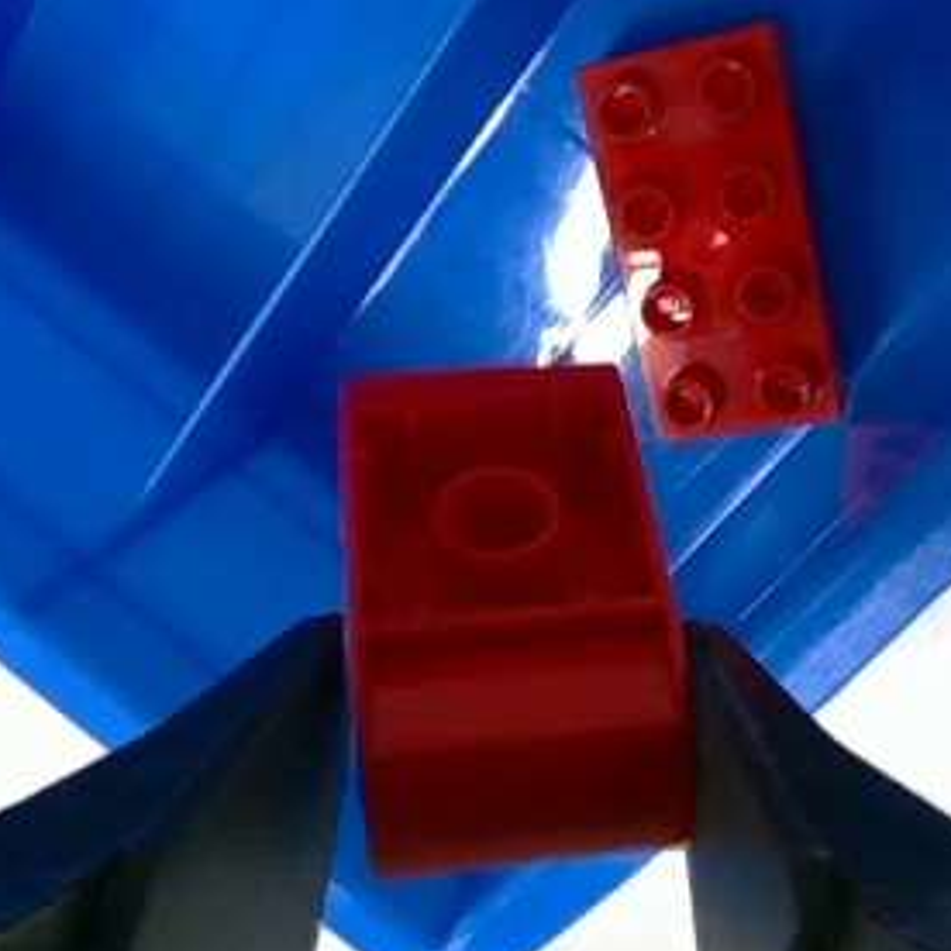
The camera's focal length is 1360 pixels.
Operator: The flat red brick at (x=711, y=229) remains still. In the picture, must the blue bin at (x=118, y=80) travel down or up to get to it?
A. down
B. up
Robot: A
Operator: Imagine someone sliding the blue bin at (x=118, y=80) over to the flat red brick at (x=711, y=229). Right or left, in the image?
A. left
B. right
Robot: B
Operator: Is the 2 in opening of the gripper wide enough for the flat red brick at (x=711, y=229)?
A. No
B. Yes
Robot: B
